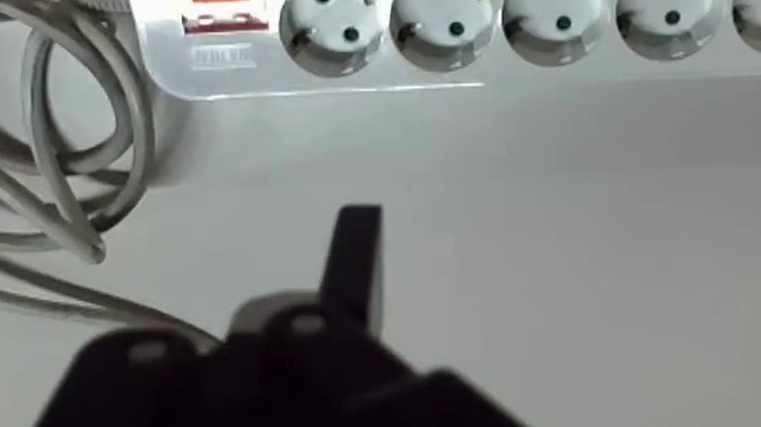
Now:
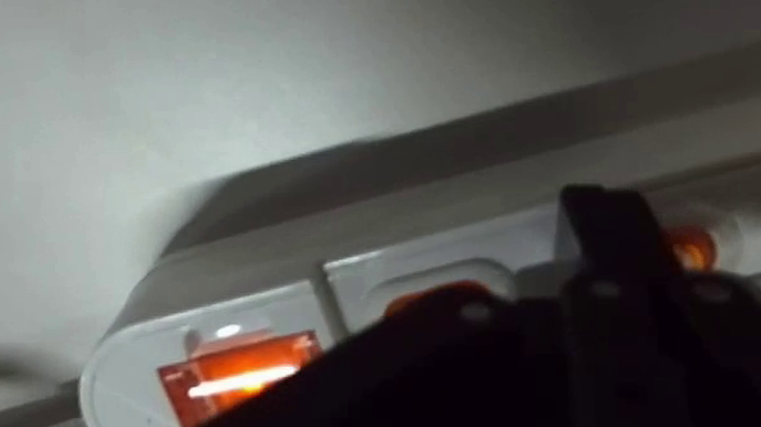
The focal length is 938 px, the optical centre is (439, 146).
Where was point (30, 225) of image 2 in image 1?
out of view
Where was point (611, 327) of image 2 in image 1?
on the gripper
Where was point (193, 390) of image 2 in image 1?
out of view
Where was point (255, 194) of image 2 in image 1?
out of view
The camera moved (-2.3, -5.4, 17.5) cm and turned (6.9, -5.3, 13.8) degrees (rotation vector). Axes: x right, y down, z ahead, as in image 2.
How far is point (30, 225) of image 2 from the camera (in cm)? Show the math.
Match in image 1: out of view, so can't triangulate
Depth by eye ≈ 21.7 cm
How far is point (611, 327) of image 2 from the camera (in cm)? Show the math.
Match in image 1: it moves with the camera, so can't triangulate
Depth by eye ≈ 11.7 cm
